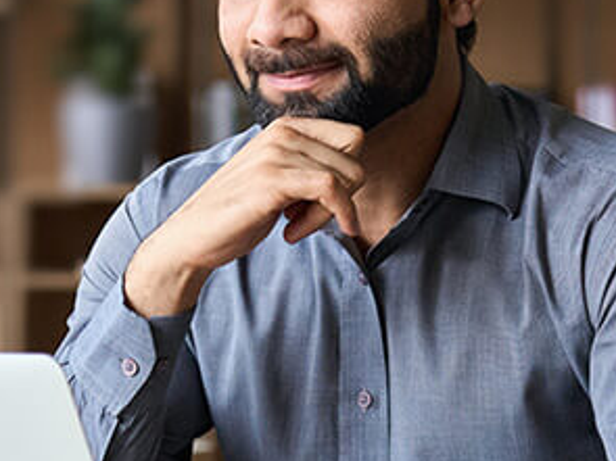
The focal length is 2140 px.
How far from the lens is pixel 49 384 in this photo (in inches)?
42.8

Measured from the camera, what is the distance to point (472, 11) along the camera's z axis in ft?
5.83

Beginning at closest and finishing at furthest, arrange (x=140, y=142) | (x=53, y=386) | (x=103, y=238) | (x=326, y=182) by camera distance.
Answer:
(x=53, y=386) < (x=326, y=182) < (x=103, y=238) < (x=140, y=142)

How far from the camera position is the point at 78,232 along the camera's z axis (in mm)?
4739

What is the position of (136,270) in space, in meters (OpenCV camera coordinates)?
(-0.13, 0.03, 1.58)

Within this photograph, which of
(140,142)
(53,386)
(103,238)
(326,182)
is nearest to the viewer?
(53,386)

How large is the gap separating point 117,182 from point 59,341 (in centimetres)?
282

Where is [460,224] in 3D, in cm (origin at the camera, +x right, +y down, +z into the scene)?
(12, 0, 168)

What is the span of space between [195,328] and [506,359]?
0.27m

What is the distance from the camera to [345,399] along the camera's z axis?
66.4 inches

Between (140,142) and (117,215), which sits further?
(140,142)

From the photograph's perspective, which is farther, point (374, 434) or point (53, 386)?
point (374, 434)

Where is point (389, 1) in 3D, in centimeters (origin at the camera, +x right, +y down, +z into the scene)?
(6, -18, 164)

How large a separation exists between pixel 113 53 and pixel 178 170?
287 cm

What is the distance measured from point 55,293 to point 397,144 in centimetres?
288

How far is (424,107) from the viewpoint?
1.73 metres

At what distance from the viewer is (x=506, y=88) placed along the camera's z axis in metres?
1.79

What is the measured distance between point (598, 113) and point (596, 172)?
3249 millimetres

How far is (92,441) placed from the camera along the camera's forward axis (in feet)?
5.37

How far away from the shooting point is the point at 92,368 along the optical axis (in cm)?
161

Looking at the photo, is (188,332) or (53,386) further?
(188,332)

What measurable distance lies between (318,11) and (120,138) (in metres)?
3.06

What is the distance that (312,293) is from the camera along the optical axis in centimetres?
170
